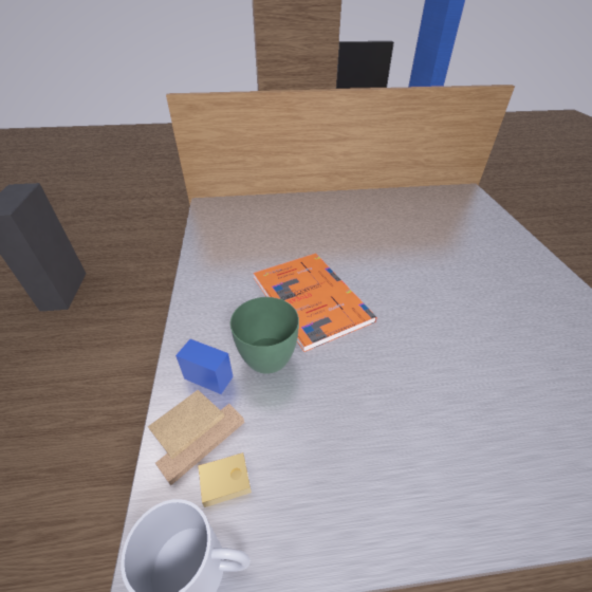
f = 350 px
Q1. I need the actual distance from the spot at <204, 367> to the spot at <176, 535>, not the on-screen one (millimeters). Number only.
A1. 222

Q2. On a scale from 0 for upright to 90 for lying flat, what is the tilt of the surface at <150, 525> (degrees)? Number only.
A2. 0

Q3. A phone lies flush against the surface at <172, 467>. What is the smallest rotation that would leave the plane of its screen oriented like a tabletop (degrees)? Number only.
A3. 0

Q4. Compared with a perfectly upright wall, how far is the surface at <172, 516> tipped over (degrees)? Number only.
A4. 0

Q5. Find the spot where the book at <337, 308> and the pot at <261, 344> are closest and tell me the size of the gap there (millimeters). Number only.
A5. 16

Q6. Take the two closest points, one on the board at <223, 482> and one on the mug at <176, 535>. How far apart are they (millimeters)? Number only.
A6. 22

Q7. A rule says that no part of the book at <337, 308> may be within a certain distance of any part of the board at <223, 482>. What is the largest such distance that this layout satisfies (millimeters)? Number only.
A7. 216

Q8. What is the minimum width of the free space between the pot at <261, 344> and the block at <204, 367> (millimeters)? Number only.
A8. 18

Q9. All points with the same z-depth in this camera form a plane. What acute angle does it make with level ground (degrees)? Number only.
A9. 47

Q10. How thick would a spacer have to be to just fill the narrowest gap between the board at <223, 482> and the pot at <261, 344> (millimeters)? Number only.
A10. 139

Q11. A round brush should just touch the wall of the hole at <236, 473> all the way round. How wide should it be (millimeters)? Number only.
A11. 16

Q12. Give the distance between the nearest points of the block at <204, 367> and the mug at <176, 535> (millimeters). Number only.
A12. 194

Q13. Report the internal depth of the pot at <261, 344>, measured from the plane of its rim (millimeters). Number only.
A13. 93

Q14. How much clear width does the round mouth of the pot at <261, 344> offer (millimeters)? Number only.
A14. 113

